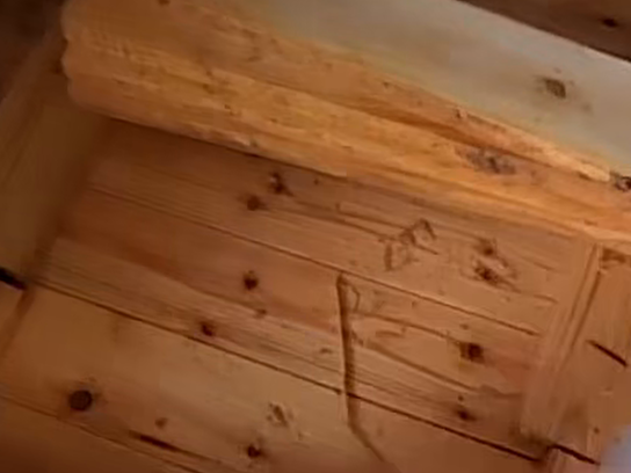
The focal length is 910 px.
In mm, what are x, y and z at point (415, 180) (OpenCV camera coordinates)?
(60, -34, 552)

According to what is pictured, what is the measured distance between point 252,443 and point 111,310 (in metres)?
0.118

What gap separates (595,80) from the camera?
1.687 ft

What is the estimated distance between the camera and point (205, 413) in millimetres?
517

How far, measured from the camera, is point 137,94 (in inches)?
22.07

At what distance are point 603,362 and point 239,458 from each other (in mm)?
211

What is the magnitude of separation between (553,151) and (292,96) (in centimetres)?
14.9

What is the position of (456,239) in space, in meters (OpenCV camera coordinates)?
(0.087, 0.002, 0.576)

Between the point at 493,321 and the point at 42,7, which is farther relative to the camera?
the point at 42,7

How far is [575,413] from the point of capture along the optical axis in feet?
1.683

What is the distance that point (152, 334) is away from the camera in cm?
53.8

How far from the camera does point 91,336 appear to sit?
0.536 metres

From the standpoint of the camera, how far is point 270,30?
0.527 m

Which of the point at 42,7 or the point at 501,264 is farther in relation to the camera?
the point at 42,7

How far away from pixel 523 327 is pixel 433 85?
15.5 centimetres

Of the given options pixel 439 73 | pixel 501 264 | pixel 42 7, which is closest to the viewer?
pixel 439 73

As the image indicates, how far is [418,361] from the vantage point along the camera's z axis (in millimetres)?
538

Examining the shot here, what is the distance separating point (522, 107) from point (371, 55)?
8.8 cm

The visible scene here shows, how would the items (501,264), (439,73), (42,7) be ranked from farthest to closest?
(42,7) > (501,264) > (439,73)

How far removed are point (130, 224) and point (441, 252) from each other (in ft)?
0.639

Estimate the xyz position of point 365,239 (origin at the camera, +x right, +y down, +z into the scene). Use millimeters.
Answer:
(31, 2, 574)

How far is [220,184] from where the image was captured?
58.4 cm

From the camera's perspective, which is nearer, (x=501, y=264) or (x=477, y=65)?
(x=477, y=65)
